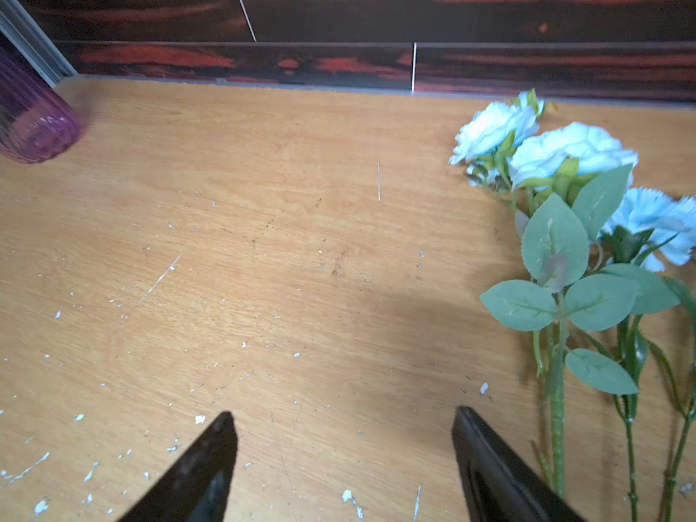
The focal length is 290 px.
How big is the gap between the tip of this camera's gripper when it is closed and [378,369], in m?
0.130

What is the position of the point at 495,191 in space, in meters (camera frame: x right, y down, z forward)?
(0.141, -0.063, 0.286)

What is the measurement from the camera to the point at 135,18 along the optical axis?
1.423 feet

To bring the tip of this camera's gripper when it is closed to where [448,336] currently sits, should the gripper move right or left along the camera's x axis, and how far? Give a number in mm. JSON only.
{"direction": "right", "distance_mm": 80}

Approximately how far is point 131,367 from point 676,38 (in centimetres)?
58.1

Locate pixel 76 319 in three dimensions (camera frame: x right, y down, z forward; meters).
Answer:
(-0.259, 0.052, 0.269)

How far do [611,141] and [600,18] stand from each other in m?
0.172

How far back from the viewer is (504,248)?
258mm

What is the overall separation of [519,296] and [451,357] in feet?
0.203

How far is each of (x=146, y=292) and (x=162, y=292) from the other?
1.7 cm

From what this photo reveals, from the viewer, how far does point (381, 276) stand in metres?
0.258

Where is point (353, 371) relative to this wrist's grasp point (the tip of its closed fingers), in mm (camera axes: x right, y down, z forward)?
(6, 28, 126)

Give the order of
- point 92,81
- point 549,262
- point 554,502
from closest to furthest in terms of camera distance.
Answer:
point 554,502, point 549,262, point 92,81

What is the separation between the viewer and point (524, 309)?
0.656ft

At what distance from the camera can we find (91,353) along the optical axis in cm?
25.1

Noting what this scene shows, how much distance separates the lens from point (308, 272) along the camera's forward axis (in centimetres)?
26.7

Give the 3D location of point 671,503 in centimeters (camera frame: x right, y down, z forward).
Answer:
(18.0, 12.6, 17.0)

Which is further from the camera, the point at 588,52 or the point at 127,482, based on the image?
the point at 588,52

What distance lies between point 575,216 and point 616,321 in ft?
0.212

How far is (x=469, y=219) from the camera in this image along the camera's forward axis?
276 millimetres

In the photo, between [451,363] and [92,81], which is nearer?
[451,363]

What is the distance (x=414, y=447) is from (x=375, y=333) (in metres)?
0.075

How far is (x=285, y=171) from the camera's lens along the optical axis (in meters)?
0.336

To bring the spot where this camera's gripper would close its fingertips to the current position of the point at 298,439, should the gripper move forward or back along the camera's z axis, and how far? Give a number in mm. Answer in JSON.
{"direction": "forward", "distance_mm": 109}

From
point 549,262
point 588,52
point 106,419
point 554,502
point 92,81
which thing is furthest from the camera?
point 92,81

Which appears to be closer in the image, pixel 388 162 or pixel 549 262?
pixel 549 262

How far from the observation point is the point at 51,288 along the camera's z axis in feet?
0.953
